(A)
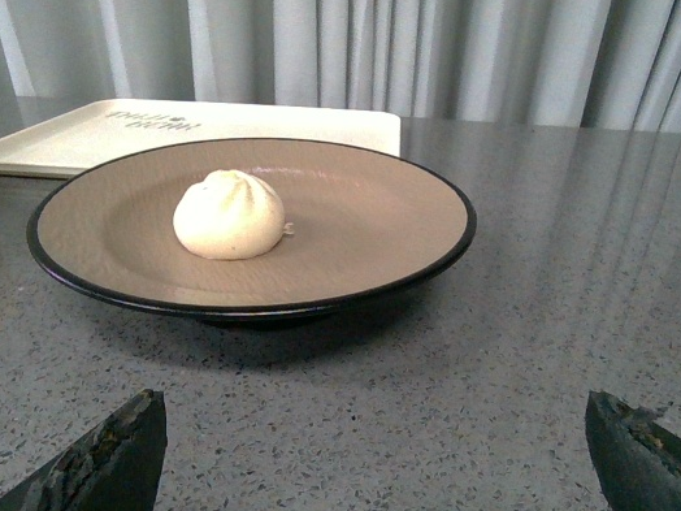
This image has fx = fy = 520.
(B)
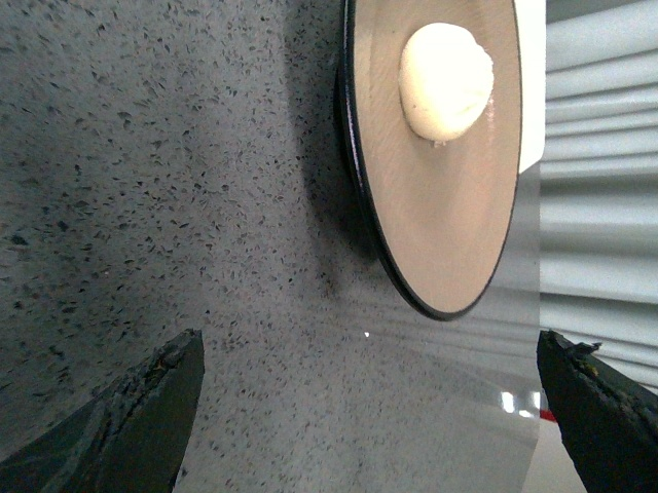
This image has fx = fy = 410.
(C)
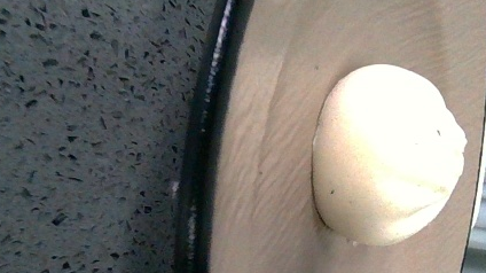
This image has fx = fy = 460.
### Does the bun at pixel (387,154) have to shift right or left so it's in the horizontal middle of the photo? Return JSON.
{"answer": "left"}

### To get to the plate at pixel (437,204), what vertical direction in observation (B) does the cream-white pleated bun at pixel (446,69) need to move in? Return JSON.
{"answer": "down"}

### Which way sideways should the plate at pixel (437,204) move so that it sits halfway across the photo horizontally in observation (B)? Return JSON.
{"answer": "left"}

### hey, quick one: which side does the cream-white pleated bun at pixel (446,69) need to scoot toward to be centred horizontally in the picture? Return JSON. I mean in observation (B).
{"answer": "left"}

